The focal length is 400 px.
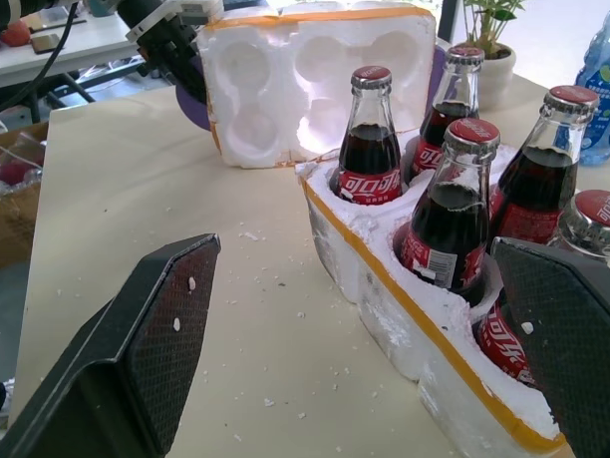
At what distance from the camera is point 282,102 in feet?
1.51

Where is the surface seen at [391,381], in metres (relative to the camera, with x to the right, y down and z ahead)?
(0.064, 0.113, 0.293)

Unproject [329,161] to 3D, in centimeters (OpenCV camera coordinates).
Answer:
(2.0, -5.6, 32.8)

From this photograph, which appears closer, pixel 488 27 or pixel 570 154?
pixel 570 154

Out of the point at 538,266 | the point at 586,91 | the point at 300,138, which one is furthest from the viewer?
the point at 300,138

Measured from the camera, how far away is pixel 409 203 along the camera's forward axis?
0.952ft

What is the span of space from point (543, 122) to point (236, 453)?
28.8cm

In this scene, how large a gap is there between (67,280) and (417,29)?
448mm

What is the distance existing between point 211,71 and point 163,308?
420 mm

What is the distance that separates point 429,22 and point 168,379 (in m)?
0.45

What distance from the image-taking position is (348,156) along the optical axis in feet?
0.95

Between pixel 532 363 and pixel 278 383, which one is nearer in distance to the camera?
pixel 532 363

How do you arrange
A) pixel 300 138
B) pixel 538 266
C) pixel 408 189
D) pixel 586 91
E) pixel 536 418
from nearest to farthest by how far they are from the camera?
pixel 538 266 → pixel 536 418 → pixel 586 91 → pixel 408 189 → pixel 300 138

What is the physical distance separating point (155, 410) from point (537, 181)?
0.25 m

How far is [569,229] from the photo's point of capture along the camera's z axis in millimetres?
162

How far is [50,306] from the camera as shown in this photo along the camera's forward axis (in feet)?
1.21

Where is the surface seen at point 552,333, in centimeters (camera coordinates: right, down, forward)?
(4.9, 2.1, 7.8)

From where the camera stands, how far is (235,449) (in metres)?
0.27

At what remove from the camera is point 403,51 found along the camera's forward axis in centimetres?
43.4

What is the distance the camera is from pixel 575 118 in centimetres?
22.5

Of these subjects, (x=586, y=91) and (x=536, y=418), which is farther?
(x=586, y=91)

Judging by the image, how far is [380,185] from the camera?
11.49 inches

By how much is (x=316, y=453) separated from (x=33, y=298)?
1.010 feet
